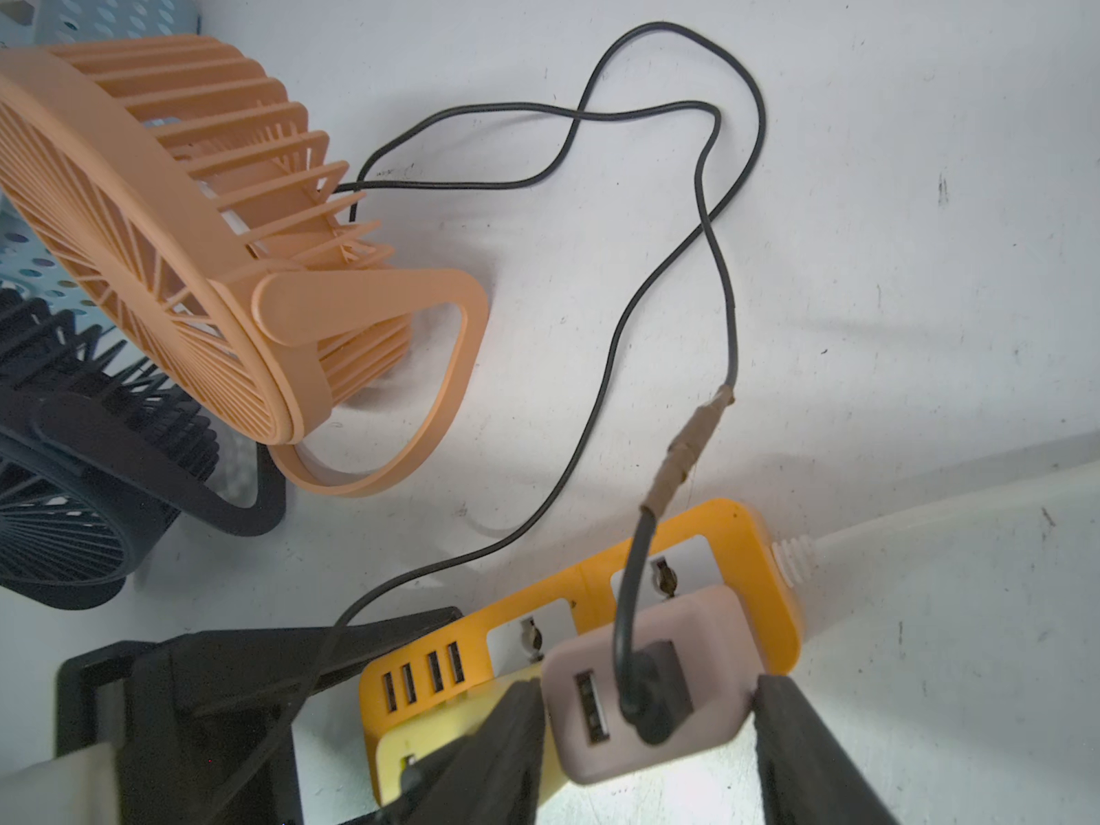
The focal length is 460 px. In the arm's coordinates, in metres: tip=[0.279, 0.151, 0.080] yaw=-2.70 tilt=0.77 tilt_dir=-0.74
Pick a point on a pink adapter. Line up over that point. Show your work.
Pink adapter: pixel (708, 705)
Where the gripper would land: (635, 694)
Error right in the picture ≈ 0.015 m
Error up in the picture ≈ 0.002 m
Picture right, in the arm's axes = (cos(yaw), sin(yaw)) = (cos(-2.70), sin(-2.70)) = (-0.904, -0.427)
Picture up, in the arm's axes = (-sin(yaw), cos(yaw)) = (0.427, -0.904)
Move = error right × picture right + error up × picture up = 0.015 × (-0.904, -0.427) + 0.002 × (0.427, -0.904) = (-0.013, -0.008) m
New position = tip + move = (0.279, 0.151) + (-0.013, -0.008) = (0.266, 0.143) m
Distance to move = √((-0.013)² + (-0.008)²) = 0.015 m
Lined up before moving (within 0.02 m)? 0.015 < 0.02, so yes
